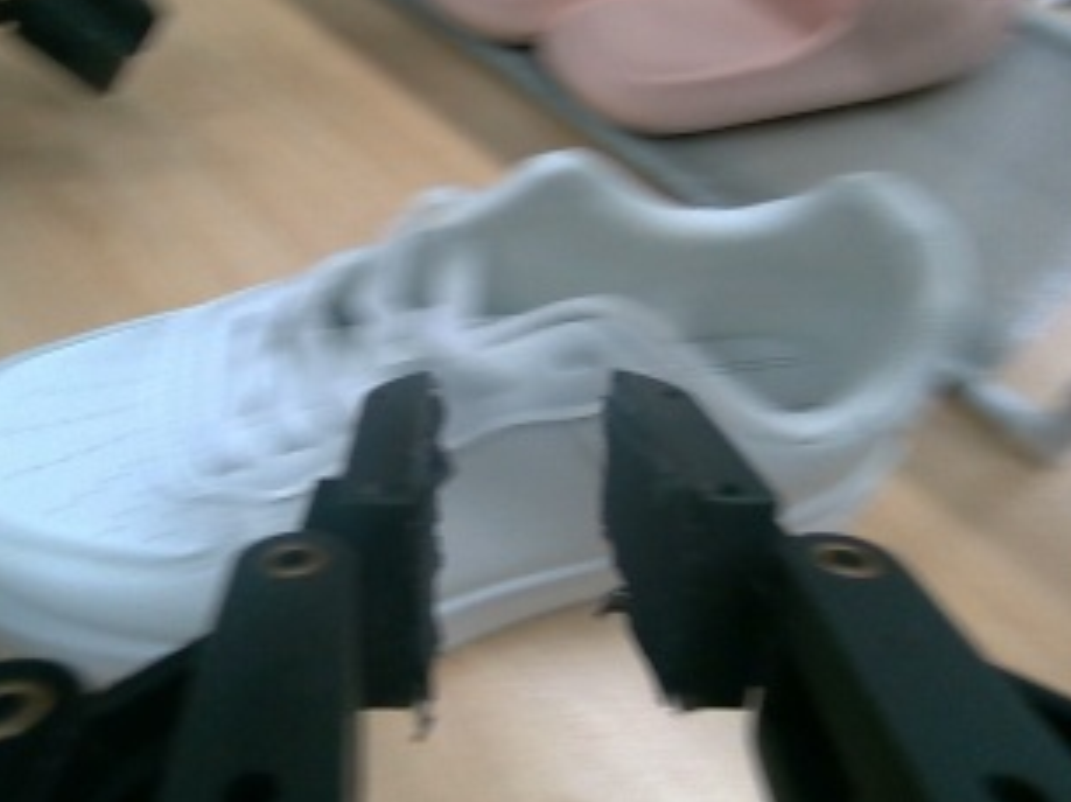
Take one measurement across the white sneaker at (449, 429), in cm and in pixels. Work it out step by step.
Physical size: about 10.6 cm
Edge pixels: (392, 234), (506, 620)
Size in pixels = sqrt((506 - 392)^2 + (620 - 234)^2) = 402 px
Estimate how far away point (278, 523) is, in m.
0.17
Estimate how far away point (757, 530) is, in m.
0.07
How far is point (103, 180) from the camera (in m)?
0.33
